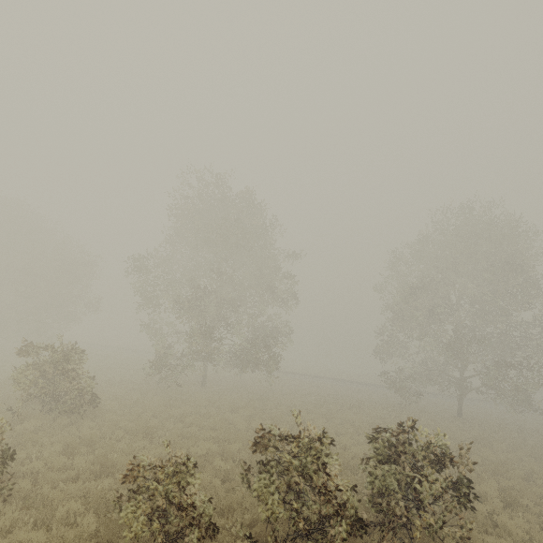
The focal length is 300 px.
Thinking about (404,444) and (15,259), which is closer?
(404,444)

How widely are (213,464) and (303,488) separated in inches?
175

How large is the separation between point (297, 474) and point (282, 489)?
1.44 feet

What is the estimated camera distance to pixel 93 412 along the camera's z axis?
45.3 feet

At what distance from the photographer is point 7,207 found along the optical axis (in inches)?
1360

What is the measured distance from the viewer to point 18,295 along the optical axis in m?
30.1

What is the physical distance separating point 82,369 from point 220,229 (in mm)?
12186

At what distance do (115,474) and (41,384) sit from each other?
22.5 feet

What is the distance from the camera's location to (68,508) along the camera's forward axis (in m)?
7.25

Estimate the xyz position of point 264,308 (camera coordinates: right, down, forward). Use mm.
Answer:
(-608, 3203, 25578)

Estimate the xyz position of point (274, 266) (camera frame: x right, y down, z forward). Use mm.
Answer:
(284, -416, 26669)

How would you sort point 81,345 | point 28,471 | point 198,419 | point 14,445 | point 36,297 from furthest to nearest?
point 81,345
point 36,297
point 198,419
point 14,445
point 28,471

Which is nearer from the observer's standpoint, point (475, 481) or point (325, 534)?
point (325, 534)

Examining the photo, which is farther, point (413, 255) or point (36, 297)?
point (36, 297)

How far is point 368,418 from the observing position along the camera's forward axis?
67.6 ft

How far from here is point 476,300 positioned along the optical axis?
24098mm

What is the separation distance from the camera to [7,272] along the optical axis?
33402 mm

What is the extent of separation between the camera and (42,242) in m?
32.5

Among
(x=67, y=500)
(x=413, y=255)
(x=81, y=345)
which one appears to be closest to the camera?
(x=67, y=500)
